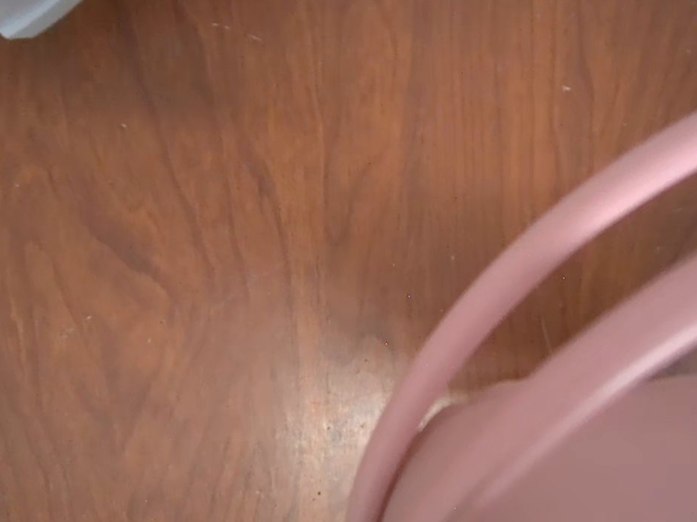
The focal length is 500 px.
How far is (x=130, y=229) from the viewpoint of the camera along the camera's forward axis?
18.4 centimetres

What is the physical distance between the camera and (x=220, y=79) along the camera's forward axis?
17.5 cm

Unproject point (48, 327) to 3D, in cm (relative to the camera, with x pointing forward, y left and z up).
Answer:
(19.0, 11.1, -2.3)

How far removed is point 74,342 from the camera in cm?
19.2

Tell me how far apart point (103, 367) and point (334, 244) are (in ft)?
0.32

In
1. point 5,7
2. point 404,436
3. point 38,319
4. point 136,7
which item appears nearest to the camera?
point 404,436

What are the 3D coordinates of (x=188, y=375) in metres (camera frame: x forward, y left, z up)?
(0.198, 0.062, -0.043)

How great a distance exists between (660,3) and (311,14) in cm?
12.4

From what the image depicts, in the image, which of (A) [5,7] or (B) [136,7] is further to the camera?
(B) [136,7]

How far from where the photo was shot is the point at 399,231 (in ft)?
0.62

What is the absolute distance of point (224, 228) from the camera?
0.611 feet

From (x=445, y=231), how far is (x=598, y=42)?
83 mm

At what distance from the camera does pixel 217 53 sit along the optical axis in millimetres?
173

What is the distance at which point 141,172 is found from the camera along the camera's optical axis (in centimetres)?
18.0

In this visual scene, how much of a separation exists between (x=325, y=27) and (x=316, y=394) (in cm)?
12.8

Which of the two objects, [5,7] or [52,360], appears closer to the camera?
[5,7]

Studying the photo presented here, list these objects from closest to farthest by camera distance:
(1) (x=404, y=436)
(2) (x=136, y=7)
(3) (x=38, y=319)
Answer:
(1) (x=404, y=436)
(2) (x=136, y=7)
(3) (x=38, y=319)

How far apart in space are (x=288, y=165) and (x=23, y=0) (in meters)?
0.08

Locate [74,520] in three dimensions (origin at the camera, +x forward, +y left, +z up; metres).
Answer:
(0.209, 0.113, -0.101)

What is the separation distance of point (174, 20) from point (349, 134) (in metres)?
0.07

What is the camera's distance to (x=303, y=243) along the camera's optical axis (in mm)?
189

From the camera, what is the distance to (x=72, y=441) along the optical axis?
0.660 feet

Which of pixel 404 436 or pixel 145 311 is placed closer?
pixel 404 436
